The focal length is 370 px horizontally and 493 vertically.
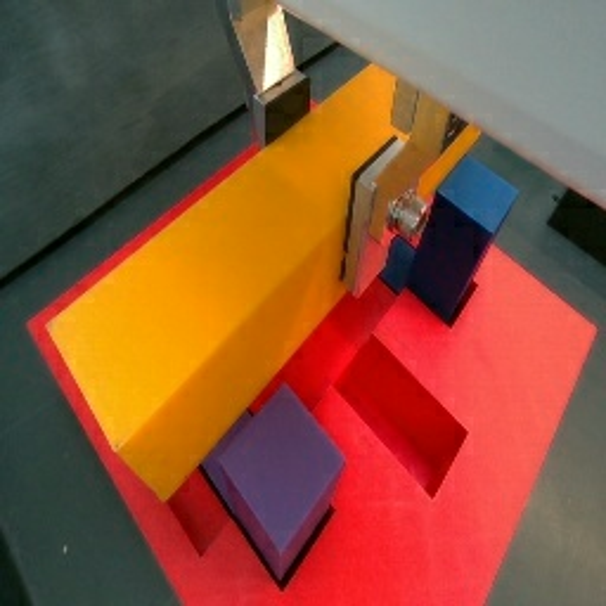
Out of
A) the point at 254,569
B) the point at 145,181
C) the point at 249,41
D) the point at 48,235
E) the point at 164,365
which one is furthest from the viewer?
the point at 145,181

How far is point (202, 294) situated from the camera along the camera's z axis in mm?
101

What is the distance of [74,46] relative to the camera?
285 mm

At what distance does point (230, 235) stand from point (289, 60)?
0.06 metres

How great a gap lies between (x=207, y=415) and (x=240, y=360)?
0.01 meters

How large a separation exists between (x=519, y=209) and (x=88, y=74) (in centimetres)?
37.7

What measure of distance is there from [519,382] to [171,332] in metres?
0.18

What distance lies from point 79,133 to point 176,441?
0.27m

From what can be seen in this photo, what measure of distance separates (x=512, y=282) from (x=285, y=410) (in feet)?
0.57

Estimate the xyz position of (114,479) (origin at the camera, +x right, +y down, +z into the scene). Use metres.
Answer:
(-0.082, 0.059, 0.167)

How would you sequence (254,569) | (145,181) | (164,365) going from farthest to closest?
(145,181) > (254,569) > (164,365)

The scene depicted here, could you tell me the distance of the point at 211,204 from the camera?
0.12 meters

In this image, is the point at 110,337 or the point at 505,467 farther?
the point at 505,467

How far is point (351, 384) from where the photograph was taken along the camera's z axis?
236mm

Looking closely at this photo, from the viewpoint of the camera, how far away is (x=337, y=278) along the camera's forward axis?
0.13 m

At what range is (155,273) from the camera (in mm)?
103

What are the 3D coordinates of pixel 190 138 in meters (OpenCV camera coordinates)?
(-0.098, -0.117, 0.344)

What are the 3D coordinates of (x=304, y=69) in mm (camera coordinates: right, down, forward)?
(9, -199, 416)

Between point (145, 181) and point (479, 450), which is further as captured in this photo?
point (145, 181)

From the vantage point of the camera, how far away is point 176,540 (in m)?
0.16

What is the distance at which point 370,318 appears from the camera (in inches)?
8.77

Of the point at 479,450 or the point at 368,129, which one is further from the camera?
the point at 479,450

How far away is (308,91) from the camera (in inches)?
5.33
